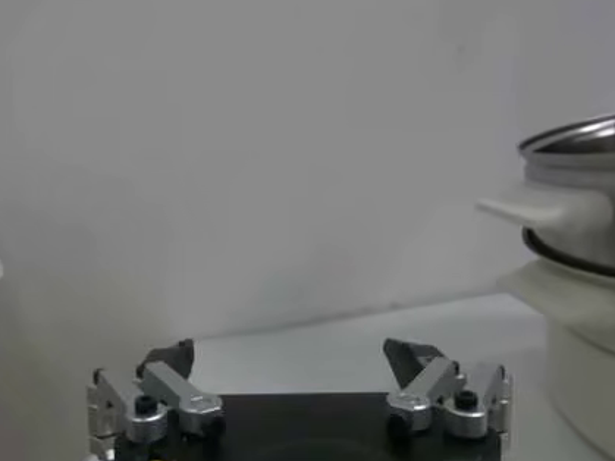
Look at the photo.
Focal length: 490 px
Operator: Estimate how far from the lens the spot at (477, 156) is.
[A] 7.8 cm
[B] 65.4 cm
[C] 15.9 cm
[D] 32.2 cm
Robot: [B] 65.4 cm
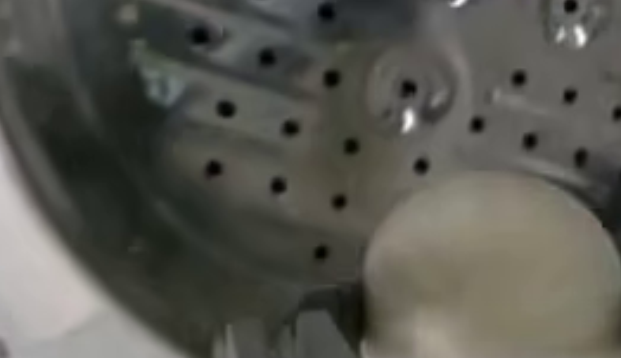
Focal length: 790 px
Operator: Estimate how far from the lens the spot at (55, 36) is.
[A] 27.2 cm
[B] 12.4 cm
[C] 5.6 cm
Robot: [A] 27.2 cm
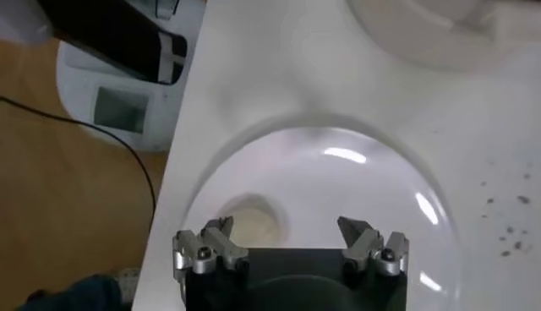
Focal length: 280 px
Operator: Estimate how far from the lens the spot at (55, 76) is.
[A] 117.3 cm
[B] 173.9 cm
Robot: [A] 117.3 cm
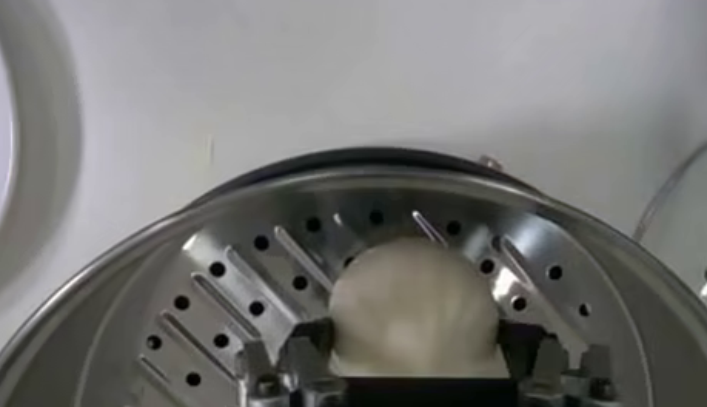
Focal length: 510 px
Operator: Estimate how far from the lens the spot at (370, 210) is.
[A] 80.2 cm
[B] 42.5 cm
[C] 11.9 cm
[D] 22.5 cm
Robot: [D] 22.5 cm
